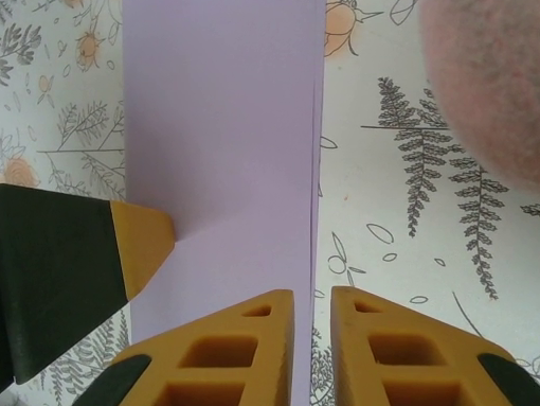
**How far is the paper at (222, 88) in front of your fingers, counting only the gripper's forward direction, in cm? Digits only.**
9.0

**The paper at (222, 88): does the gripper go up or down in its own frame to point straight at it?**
up

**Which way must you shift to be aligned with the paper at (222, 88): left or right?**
left

